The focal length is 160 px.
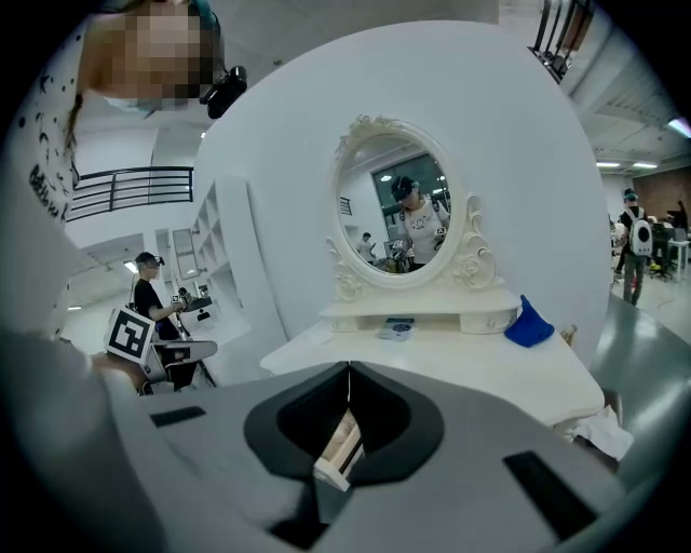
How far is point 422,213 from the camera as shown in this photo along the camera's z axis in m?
0.541

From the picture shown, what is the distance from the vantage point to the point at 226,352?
0.862 m

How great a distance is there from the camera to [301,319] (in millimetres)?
1073

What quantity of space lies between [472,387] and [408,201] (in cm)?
60.3

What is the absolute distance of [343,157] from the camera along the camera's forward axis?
60.0 cm

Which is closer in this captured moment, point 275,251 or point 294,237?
point 294,237

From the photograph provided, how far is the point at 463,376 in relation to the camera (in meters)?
0.293

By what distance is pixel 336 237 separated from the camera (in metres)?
0.720

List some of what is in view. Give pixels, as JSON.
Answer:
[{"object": "oval mirror", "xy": [400, 211]}]

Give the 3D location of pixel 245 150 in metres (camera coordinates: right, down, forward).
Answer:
(-0.852, -1.089, 1.028)

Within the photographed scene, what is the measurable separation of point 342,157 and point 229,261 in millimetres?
947

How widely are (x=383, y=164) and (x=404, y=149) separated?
0.098m

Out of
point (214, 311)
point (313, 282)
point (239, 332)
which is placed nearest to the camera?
point (313, 282)

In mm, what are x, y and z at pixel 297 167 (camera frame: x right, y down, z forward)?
(-274, -621, 780)

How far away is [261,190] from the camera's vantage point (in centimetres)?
100.4

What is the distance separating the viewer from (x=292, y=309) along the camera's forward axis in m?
1.106

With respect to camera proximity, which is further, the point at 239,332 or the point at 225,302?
the point at 225,302

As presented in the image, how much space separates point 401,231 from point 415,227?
5.6 cm
